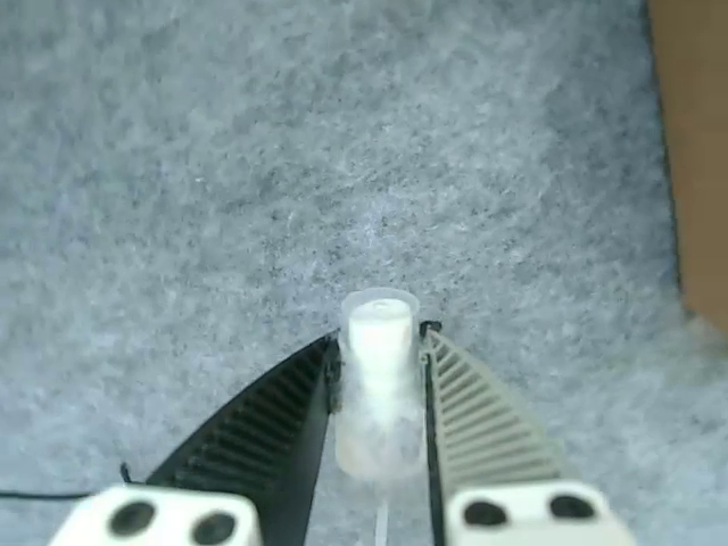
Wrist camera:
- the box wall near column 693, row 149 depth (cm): 11.3
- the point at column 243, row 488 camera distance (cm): 8.4
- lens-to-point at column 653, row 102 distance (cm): 12.8
